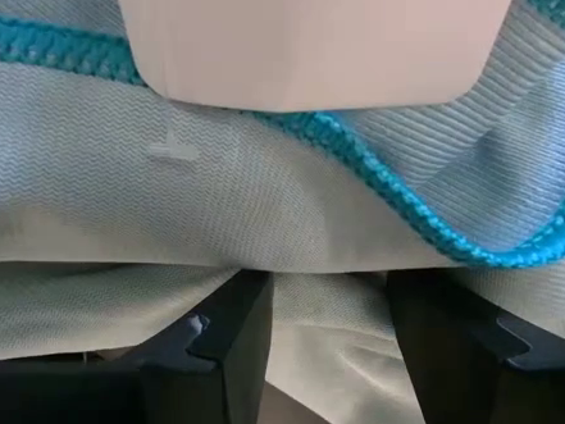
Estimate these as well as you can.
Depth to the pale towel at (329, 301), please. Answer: Approximately 0.105 m.
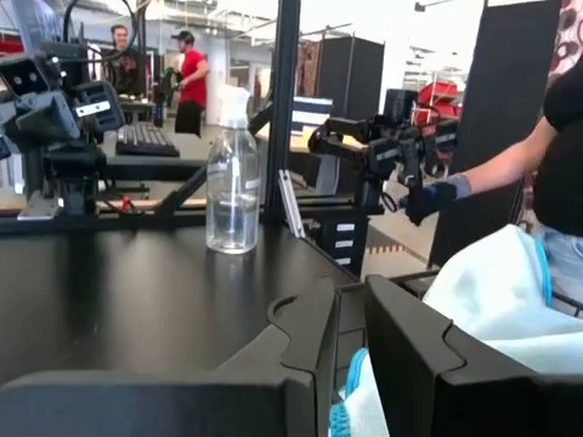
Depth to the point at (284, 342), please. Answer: Approximately 0.067 m.
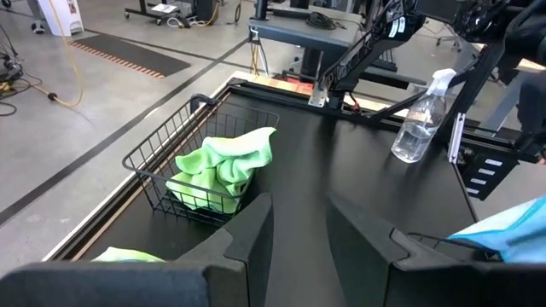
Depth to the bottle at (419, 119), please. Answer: Approximately 0.711 m.
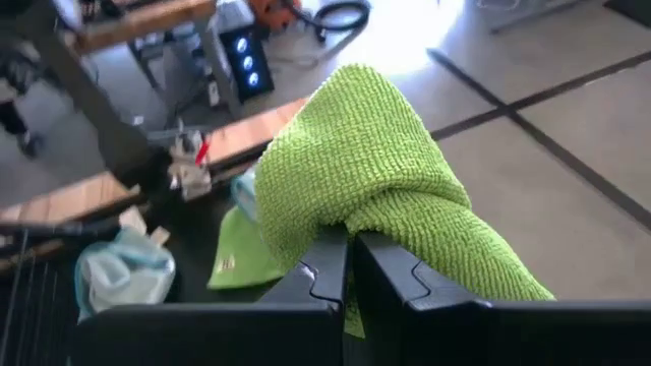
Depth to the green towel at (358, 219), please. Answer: Approximately 0.096 m.
